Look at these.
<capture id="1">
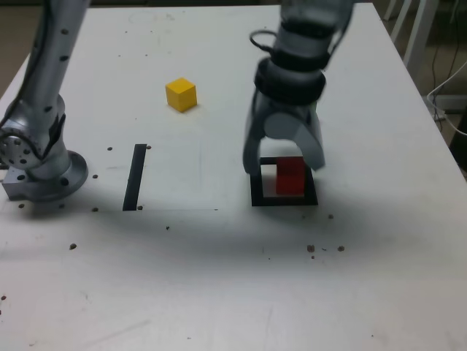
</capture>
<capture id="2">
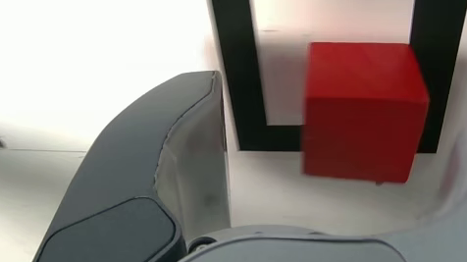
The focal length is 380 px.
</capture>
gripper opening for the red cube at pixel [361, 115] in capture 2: 4.0 centimetres
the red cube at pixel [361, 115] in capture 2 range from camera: 13.1 centimetres
